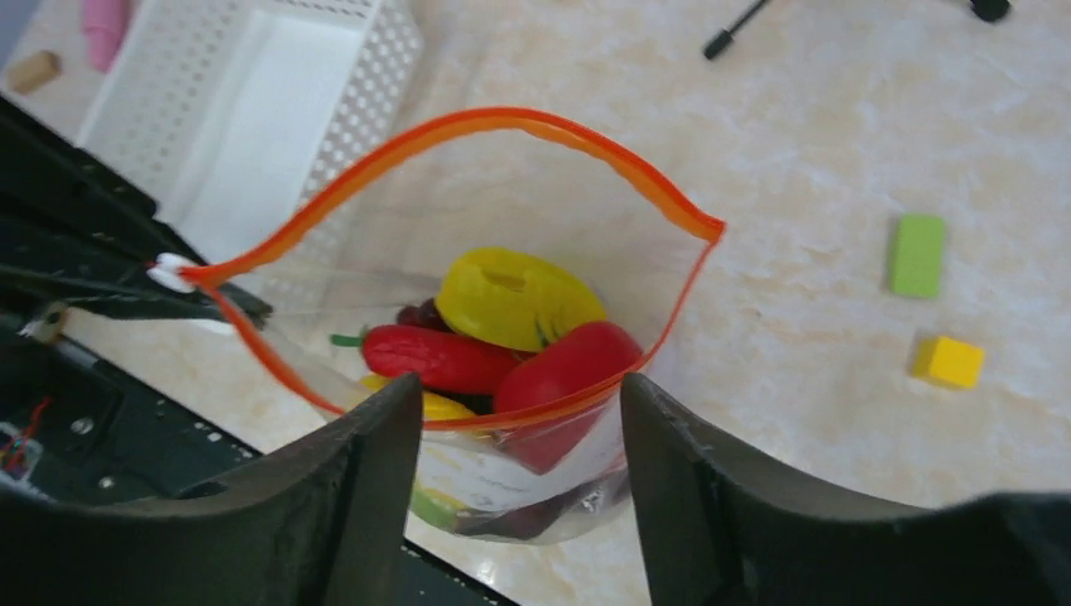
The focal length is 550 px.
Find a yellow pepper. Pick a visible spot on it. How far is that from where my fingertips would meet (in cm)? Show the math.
Where the fingertips would meet: pixel (521, 382), depth ≈ 14.9 cm
Yellow pepper: pixel (514, 302), depth ≈ 28.8 cm
Forward = object depth - fingertip depth = 28.8 - 14.9 = 13.9 cm
Right of the fingertips ≈ -0.7 cm
Down from the fingertips ≈ -2.3 cm
Total distance = √(forward² + right² + down²) = √(13.9² + (-0.7)² + (-2.3)²) = 14.1 cm
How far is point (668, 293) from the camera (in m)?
0.389
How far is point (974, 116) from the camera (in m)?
0.370
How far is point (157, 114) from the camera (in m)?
0.460
